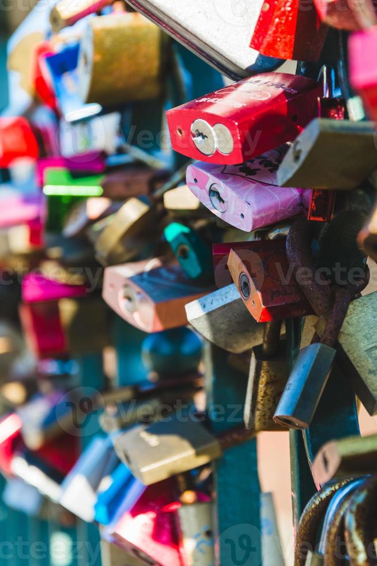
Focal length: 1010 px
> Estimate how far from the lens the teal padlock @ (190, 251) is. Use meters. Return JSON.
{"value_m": 0.368}
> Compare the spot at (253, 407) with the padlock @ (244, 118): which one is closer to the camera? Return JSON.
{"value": "padlock @ (244, 118)"}
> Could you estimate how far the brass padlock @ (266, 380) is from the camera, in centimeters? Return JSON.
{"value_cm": 32.1}
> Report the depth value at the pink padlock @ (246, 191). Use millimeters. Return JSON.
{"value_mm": 299}
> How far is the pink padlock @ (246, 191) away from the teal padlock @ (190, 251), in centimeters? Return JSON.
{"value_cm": 7.2}
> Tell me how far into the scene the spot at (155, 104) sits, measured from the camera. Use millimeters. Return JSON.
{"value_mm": 443}
